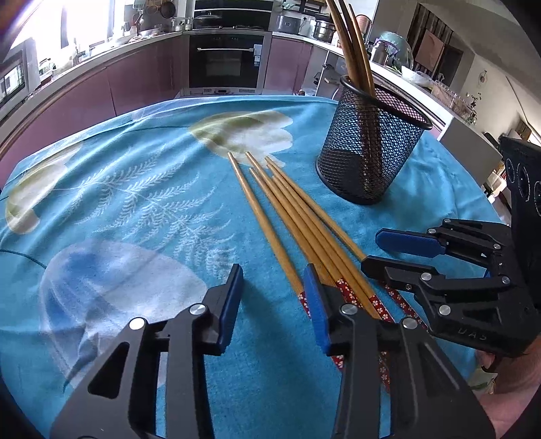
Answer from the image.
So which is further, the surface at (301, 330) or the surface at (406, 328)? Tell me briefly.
The surface at (301, 330) is further away.
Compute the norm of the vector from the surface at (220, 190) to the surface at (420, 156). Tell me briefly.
The distance is about 34.0 cm.
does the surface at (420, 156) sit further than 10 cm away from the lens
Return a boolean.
true
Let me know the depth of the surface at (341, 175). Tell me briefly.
Roughly 17.8 cm from the viewpoint.
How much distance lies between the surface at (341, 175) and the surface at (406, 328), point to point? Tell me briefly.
Just about 14.3 cm.
